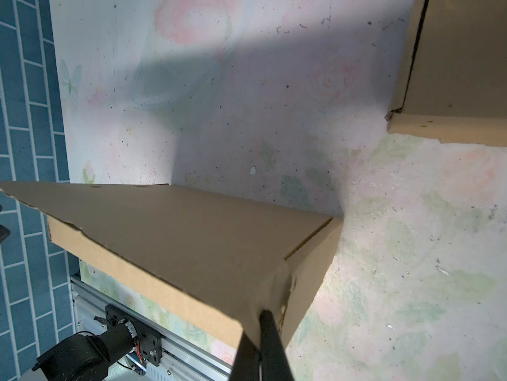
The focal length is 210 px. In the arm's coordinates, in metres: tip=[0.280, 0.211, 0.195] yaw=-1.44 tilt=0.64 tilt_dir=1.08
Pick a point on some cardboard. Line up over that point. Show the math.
Cardboard: at (475, 90)
Spot straight below the gripper: (274, 301)
Gap right in the image ~ 0.096 m
Gap up in the image ~ 0.113 m
Image right, in the arm's axes = (cos(yaw), sin(yaw)) = (cos(-1.44), sin(-1.44)) = (0.130, -0.991)
Image up, in the arm's axes = (-sin(yaw), cos(yaw)) = (0.991, 0.130)
Move = gap right * image right + gap up * image up = 0.096 * (0.130, -0.991) + 0.113 * (0.991, 0.130) = (0.124, -0.080) m
Target = tip + move = (0.280, 0.211) + (0.124, -0.080) = (0.404, 0.131) m
Length of the move = sqrt(0.124**2 + (-0.080)**2) = 0.148 m
Lined up already (within 0.02 m)? 0.148 >= 0.02, so no
